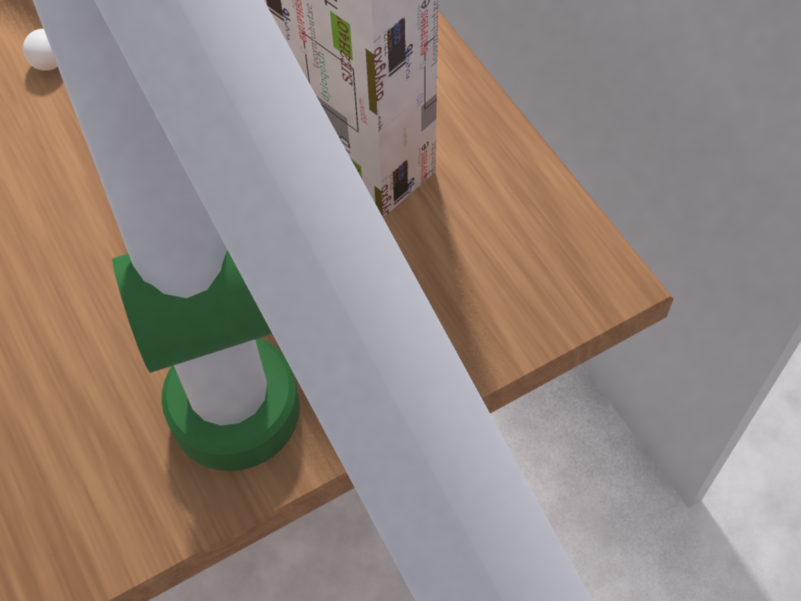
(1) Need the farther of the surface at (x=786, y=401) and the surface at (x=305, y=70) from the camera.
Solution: The surface at (x=786, y=401).
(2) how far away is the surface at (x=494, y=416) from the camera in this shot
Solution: 1.41 m.
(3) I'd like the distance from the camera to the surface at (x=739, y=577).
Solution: 1.31 m.
